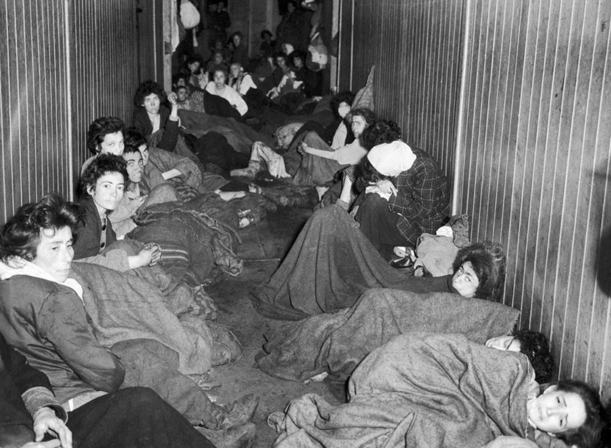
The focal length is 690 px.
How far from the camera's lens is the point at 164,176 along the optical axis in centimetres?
638

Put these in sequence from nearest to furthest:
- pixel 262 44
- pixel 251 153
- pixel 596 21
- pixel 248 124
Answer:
pixel 596 21 < pixel 251 153 < pixel 248 124 < pixel 262 44

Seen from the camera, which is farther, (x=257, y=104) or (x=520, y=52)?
(x=257, y=104)

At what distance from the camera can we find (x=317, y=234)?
4539 millimetres

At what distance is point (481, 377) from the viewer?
2.85m

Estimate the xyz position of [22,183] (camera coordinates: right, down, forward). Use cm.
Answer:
(-171, -24, 415)

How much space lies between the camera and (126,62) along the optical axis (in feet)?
24.5

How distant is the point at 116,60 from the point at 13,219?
440 cm

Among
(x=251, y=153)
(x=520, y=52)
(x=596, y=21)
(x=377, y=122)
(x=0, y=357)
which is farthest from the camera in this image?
(x=251, y=153)

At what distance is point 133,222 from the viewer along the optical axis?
16.6ft

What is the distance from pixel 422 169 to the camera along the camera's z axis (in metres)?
4.99

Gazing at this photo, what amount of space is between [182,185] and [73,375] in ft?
11.8

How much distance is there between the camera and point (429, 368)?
2.97m

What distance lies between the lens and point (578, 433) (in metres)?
2.66

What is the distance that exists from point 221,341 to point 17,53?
2.07 m

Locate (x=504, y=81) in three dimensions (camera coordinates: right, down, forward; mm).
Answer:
(1187, -847, 4102)

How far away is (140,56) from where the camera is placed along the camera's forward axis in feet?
27.8

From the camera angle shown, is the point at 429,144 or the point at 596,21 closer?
the point at 596,21

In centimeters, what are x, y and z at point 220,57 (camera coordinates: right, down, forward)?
(-149, -290, 1204)

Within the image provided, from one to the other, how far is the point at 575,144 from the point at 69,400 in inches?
98.2

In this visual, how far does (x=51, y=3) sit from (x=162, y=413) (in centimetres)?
334

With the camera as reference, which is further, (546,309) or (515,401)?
(546,309)

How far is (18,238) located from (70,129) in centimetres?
250
